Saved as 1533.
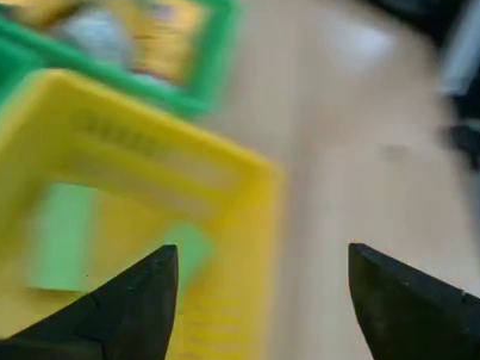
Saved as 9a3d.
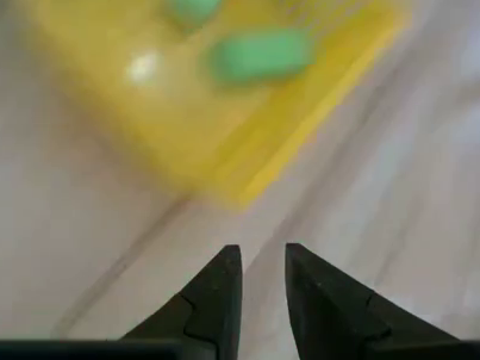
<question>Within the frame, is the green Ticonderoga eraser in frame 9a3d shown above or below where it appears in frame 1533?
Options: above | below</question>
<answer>above</answer>
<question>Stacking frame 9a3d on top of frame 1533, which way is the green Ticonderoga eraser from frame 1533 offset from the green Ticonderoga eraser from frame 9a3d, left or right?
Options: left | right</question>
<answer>left</answer>
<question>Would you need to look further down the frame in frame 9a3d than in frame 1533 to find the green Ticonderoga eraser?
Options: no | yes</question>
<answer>no</answer>
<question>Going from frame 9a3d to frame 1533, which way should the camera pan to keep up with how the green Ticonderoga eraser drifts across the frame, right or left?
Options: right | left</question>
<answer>left</answer>
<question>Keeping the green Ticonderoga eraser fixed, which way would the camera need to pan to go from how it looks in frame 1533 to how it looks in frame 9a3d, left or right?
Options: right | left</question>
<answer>left</answer>
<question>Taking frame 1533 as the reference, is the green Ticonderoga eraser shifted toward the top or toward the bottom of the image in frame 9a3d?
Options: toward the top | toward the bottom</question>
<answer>toward the top</answer>
